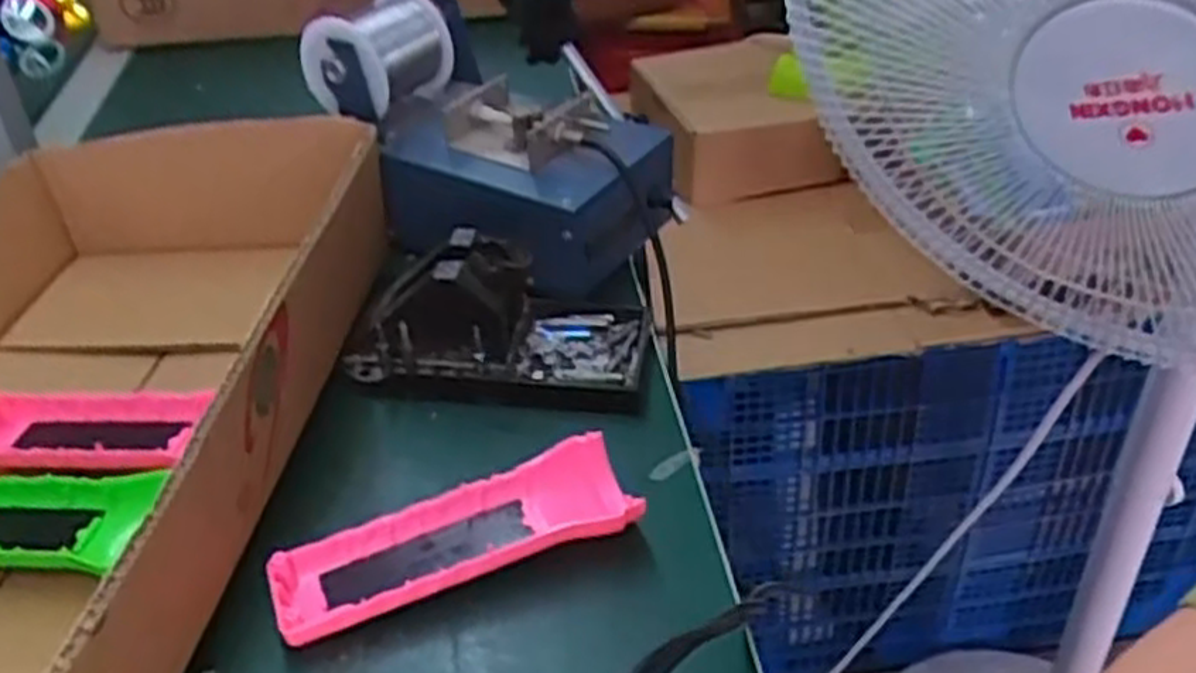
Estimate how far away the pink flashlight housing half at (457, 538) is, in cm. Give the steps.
Opposite edges: (271, 600), (615, 476)
True span ≈ 15.8 cm
Apparent span = sqrt((615 - 271)^2 + (600 - 476)^2) = 366 px
Focal length ≈ 1010 px
Distance = focal length * true span / apparent span = 1010 * 15.8 / 366 = 43.6 cm
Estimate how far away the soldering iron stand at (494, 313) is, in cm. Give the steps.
Opposite edges: (351, 337), (646, 360)
True span ≈ 15.6 cm
Apparent span = sqrt((646 - 351)^2 + (360 - 337)^2) = 296 px
Distance = focal length * true span / apparent span = 1010 * 15.6 / 296 = 53.2 cm
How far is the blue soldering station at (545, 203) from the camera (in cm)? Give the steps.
Opposite edges: (380, 155), (671, 218)
True span ≈ 18.1 cm
Apparent span = sqrt((671 - 380)^2 + (218 - 155)^2) = 298 px
Distance = focal length * true span / apparent span = 1010 * 18.1 / 298 = 61.3 cm
